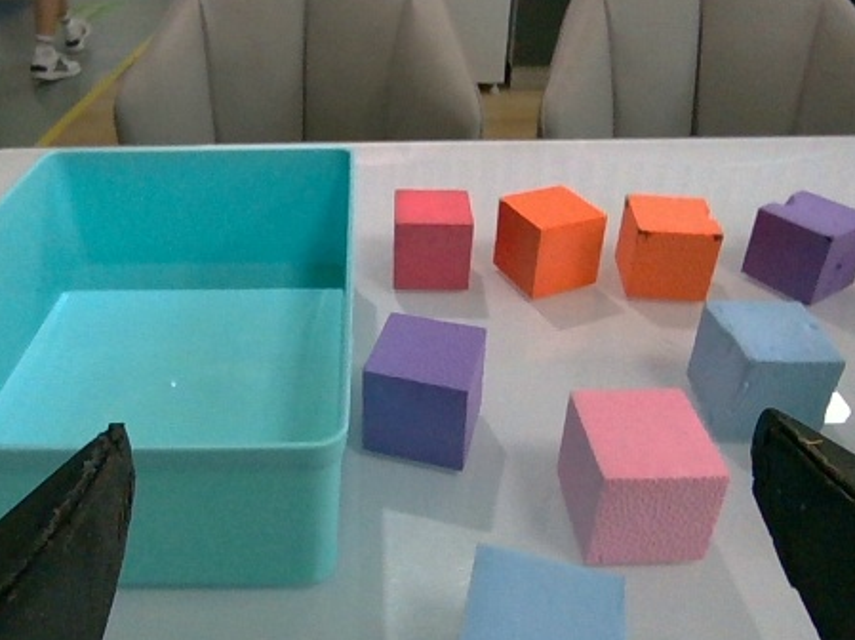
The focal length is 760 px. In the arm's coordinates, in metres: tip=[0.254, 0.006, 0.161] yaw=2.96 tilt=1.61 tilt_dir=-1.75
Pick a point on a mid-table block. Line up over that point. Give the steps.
Mid-table block: pixel (766, 368)
Where the gripper would land: below the picture
Gap right in the picture ≈ 0.229 m
Gap up in the picture ≈ 0.262 m
Picture right, in the arm's axes = (cos(yaw), sin(yaw)) = (cos(2.96), sin(2.96)) = (-0.984, 0.181)
Picture up, in the arm's axes = (-sin(yaw), cos(yaw)) = (-0.181, -0.984)
Move = gap right × picture right + gap up × picture up = 0.229 × (-0.984, 0.181) + 0.262 × (-0.181, -0.984) = (-0.273, -0.216) m
Goal = tip + move = (0.254, 0.006) + (-0.273, -0.216) = (-0.019, -0.210) m
Length of the move = √((-0.273)² + (-0.216)²) = 0.348 m
Lined up already (within 0.02 m)? 0.348 ≥ 0.02, so no
